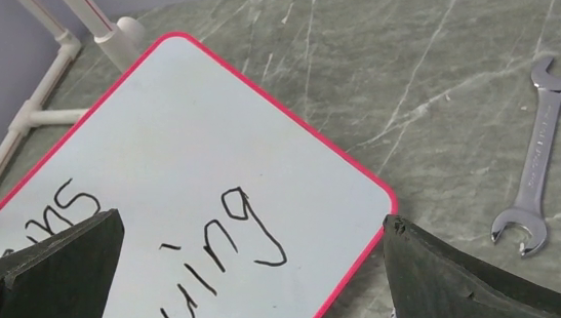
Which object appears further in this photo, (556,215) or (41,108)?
(41,108)

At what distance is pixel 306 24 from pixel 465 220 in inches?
15.32

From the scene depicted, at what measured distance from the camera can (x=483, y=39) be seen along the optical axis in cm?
53.4

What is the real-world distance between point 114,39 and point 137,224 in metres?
0.248

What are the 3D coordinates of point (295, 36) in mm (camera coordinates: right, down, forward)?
(22, -184, 673)

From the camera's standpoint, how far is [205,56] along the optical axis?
45.8 cm

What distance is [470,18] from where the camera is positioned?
559 mm

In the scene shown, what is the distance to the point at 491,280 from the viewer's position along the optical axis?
0.299 ft

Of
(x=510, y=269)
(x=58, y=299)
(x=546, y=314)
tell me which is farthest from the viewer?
(x=510, y=269)

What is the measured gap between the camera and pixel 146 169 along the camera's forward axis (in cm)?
42.5

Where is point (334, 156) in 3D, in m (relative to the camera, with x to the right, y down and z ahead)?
(0.052, -0.002, 0.435)

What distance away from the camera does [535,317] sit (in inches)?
2.69

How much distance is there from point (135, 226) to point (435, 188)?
297 millimetres

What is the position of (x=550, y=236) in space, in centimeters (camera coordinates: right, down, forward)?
(23.3, 6.7, 38.9)

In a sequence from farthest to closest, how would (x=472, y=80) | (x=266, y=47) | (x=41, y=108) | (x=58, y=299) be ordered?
(x=41, y=108) → (x=266, y=47) → (x=472, y=80) → (x=58, y=299)

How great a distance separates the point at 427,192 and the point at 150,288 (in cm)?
28.6

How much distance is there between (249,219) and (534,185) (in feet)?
0.868

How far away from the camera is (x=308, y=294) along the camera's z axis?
0.401 metres

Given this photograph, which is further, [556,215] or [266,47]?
[266,47]

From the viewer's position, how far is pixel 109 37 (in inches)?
20.82

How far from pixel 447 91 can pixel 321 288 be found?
0.888ft

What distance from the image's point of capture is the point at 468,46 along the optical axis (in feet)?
1.760

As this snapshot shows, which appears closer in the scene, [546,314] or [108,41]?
[546,314]
